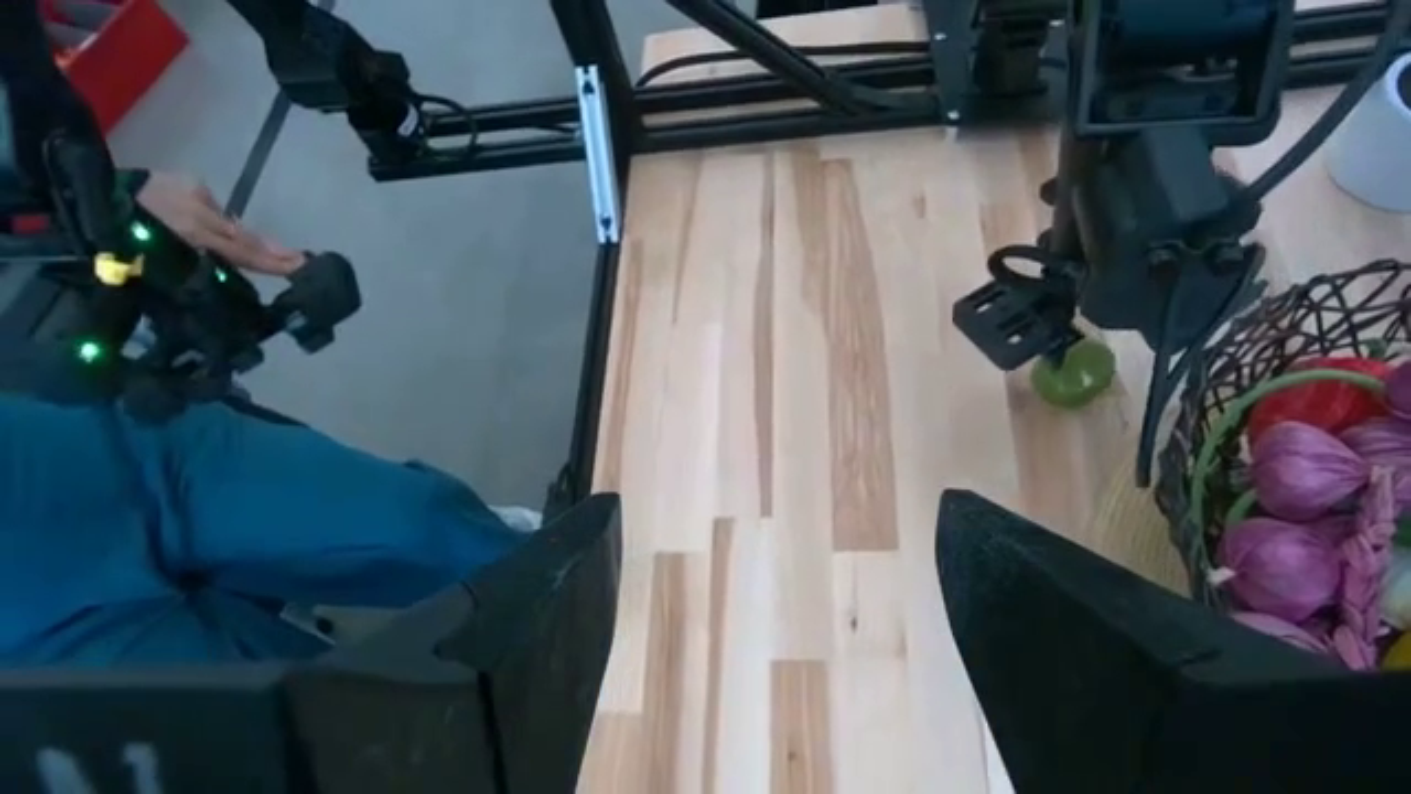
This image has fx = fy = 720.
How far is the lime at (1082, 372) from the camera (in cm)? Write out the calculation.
Real span: about 5.7 cm
Edges: (1038, 392), (1115, 358)
Apparent span = sqrt((1115 - 1038)^2 + (392 - 358)^2) = 84 px
Depth = focal length * real span / apparent span = 720 * 5.7 / 84 = 48.9 cm
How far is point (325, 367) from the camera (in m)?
1.972
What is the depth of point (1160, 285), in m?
0.319
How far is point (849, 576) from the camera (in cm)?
50.2
